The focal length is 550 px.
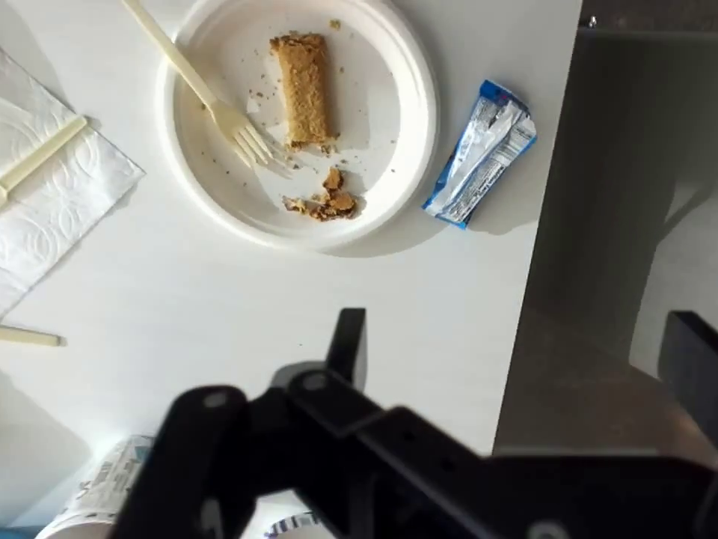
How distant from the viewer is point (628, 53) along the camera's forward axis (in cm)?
66.5

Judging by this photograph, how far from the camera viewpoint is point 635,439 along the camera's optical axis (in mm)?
1638

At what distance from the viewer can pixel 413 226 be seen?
508mm

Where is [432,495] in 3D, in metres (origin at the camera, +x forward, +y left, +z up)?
(0.078, -0.011, -0.032)

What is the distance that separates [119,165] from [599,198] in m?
0.57

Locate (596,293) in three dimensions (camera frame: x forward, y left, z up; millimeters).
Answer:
(720, -323, -32)

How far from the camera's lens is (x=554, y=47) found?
471 millimetres

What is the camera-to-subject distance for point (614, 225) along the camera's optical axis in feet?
2.27

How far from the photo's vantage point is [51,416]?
518mm

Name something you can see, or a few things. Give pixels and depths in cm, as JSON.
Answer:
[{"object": "blue wrapper", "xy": [482, 153], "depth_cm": 44.6}, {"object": "white plate", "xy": [412, 111], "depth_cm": 46.4}, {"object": "pale fork", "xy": [228, 119], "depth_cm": 44.8}]

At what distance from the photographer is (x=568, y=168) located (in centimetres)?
76.2

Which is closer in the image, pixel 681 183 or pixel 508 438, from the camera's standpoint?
pixel 681 183

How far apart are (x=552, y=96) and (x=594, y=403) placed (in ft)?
4.37

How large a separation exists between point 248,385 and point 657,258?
0.49 meters

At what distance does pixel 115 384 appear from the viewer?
0.52 m

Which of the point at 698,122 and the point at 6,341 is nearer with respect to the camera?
the point at 6,341

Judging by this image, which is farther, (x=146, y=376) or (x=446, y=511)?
(x=146, y=376)

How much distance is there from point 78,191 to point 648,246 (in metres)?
0.60
